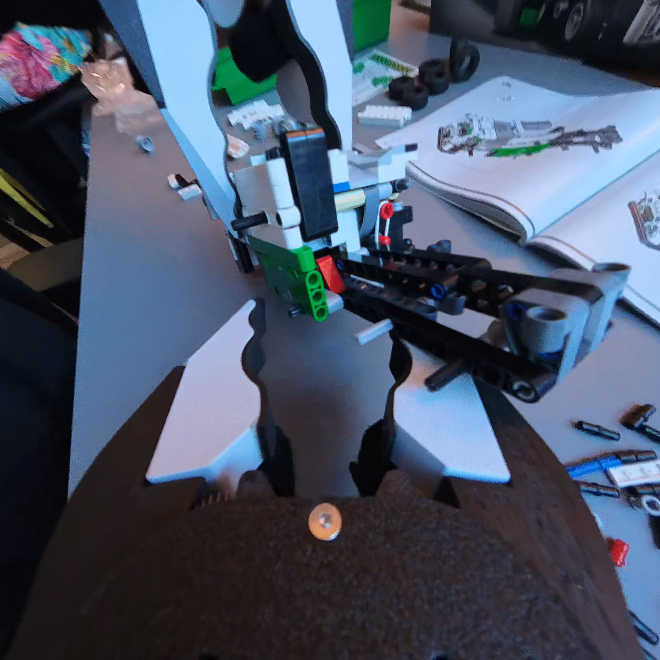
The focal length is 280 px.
Operator: Please tell me the depth of the green beam at (314, 293) as seen from the camera. No need to be exact. Tell me briefly.
Robot: Depth: 12 centimetres.
Operator: I'm trying to figure out if the point at (153, 286) or the open instruction booklet at (535, 161) is closer to the camera. Which? Tell me briefly.
Robot: The open instruction booklet at (535, 161) is nearer.
Operator: From the camera's viewpoint, is the point at (591, 146) closer in than the model at (310, 200)? Reply YES or NO.
Robot: NO.
Operator: Tell me the distance from the viewpoint to the point at (492, 453). No need to be exact. Tell me briefly.
Robot: The depth is 6 centimetres.
